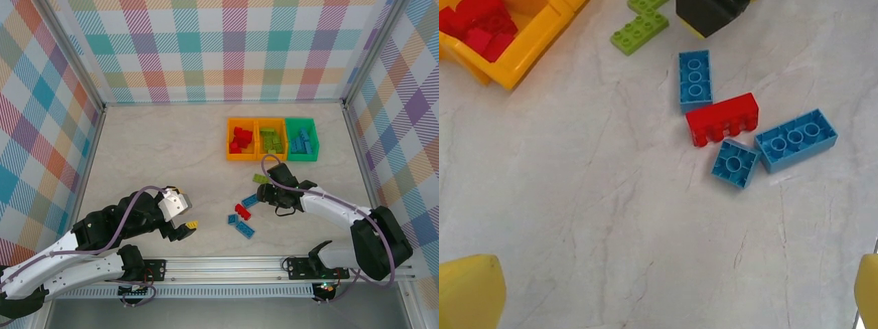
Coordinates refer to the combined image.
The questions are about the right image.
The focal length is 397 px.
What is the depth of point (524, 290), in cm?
32.6
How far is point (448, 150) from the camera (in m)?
0.411
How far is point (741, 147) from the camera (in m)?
0.330
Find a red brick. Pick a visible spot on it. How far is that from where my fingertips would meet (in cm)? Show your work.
Where the fingertips would meet: at (679, 275), depth ≈ 9.3 cm
Red brick: at (723, 120), depth ≈ 34.8 cm
Forward = object depth - fingertip depth = 34.8 - 9.3 = 25.5 cm
Right of the fingertips ≈ 4.1 cm
Down from the fingertips ≈ -4.0 cm
Total distance = √(forward² + right² + down²) = √(25.5² + 4.1² + (-4.0)²) = 26.1 cm
